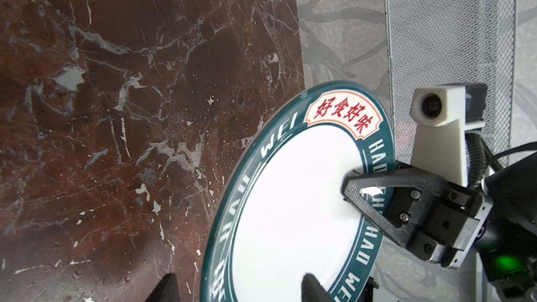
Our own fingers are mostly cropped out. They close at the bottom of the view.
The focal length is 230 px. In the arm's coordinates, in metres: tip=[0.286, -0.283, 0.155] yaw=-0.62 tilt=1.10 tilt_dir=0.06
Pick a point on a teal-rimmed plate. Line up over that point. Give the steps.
Teal-rimmed plate: at (289, 220)
Going straight down, the gripper lands at: (210, 281)
Error right in the picture ~ 0.077 m
Error up in the picture ~ 0.017 m
Picture right, in the arm's axes = (cos(yaw), sin(yaw)) = (cos(-0.62), sin(-0.62)) = (0.814, -0.581)
Picture up, in the arm's axes = (-sin(yaw), cos(yaw)) = (0.581, 0.814)
Move = error right * picture right + error up * picture up = 0.077 * (0.814, -0.581) + 0.017 * (0.581, 0.814) = (0.073, -0.031) m
Goal = tip + move = (0.286, -0.283) + (0.073, -0.031) = (0.359, -0.314) m
Length of the move = sqrt(0.073**2 + (-0.031)**2) = 0.079 m
Already lined up (within 0.02 m)? 0.079 >= 0.02, so no
